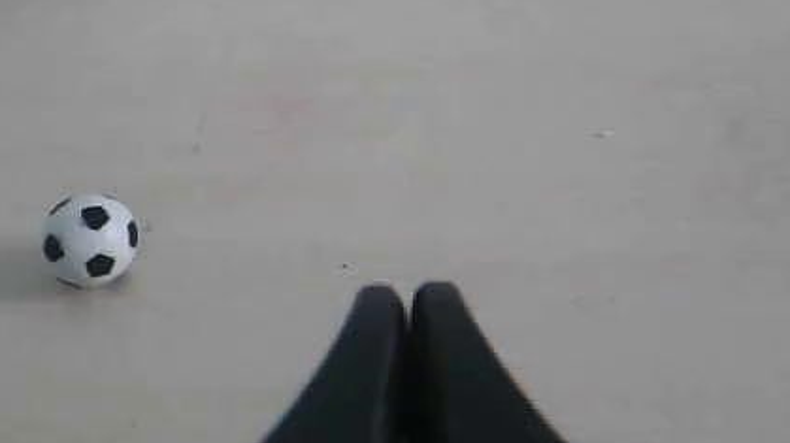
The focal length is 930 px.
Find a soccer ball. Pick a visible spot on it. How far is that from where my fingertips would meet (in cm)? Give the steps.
Where the fingertips would meet: at (411, 351), depth ≈ 12.0 cm
Soccer ball: at (89, 230), depth ≈ 34.4 cm
Forward = object depth − fingertip depth = 34.4 − 12.0 = 22.4 cm
Right of the fingertips ≈ -12.0 cm
Down from the fingertips ≈ 1.5 cm
Total distance = √(forward² + right² + down²) = √(22.4² + (-12.0)² + 1.5²) = 25.5 cm
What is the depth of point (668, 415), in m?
0.306
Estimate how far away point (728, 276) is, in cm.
35.4
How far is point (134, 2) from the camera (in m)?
0.548
